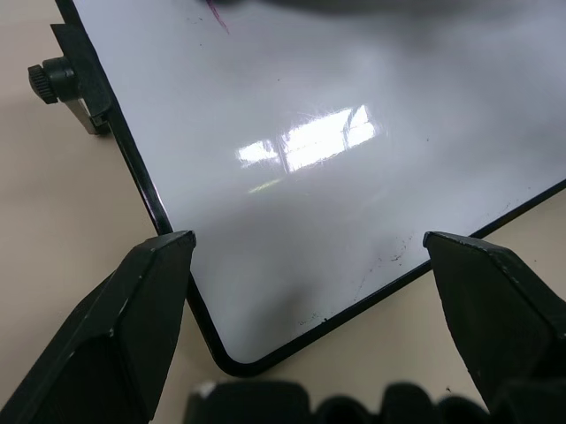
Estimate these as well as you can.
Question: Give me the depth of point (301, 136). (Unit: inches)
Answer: 5.5 in

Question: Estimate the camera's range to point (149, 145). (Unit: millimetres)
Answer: 119 mm

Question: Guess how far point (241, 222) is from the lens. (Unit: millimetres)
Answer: 127 mm

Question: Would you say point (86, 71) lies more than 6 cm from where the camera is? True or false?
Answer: true

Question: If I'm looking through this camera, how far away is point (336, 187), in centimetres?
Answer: 14.2 cm

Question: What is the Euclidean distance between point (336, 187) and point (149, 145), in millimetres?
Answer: 72 mm

